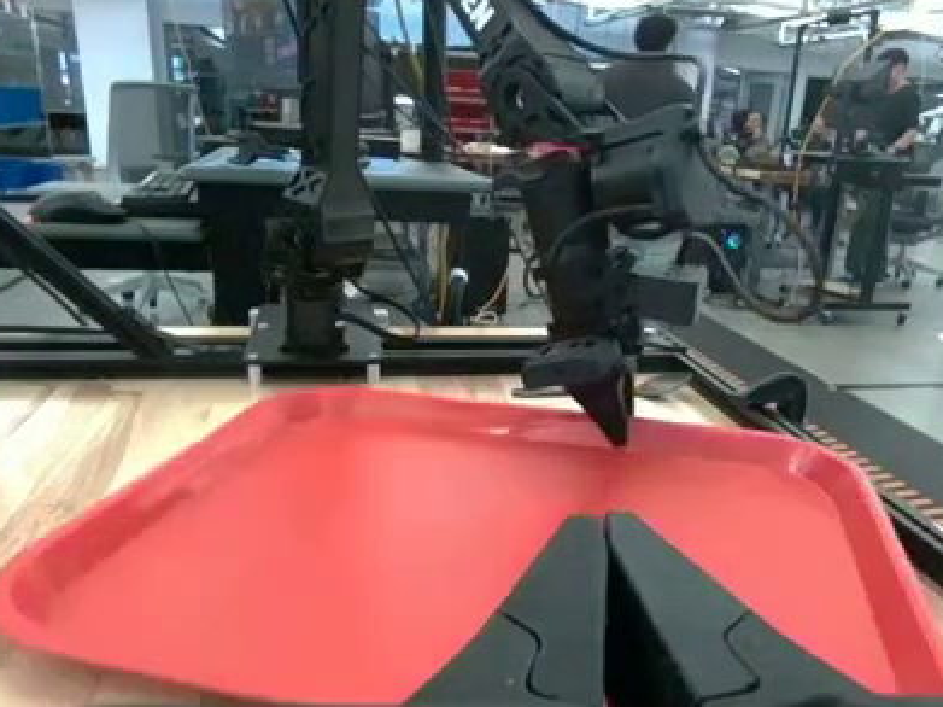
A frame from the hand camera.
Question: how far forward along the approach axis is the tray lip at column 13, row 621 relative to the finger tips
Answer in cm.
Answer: 18.7 cm ahead.

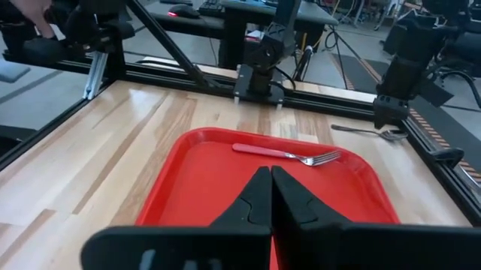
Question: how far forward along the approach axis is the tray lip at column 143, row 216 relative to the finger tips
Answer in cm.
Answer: 13.9 cm ahead.

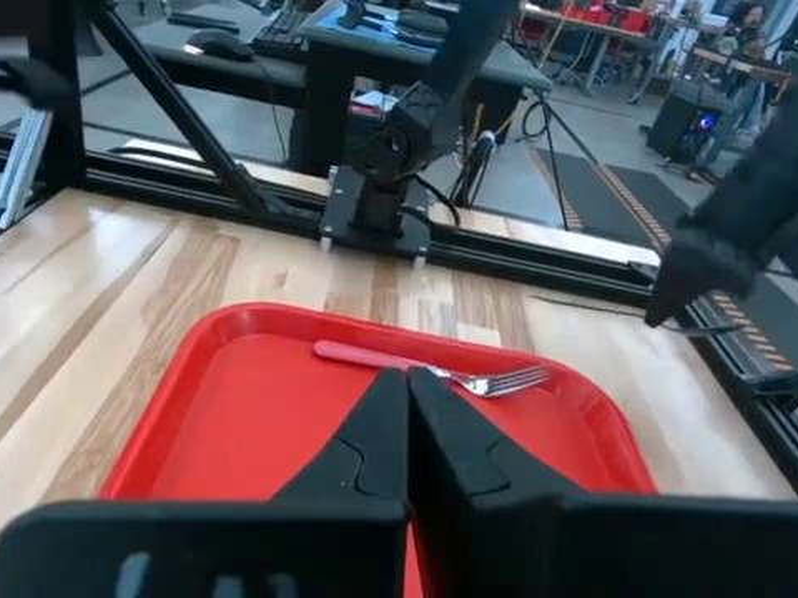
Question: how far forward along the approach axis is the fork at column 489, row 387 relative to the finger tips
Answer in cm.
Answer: 30.4 cm ahead.

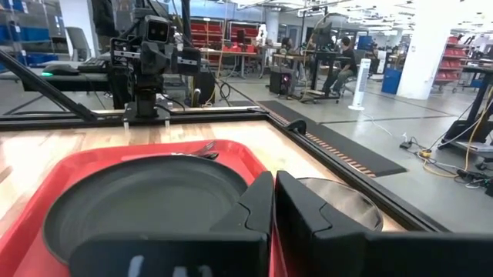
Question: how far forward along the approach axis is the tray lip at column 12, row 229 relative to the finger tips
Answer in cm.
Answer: 12.1 cm ahead.

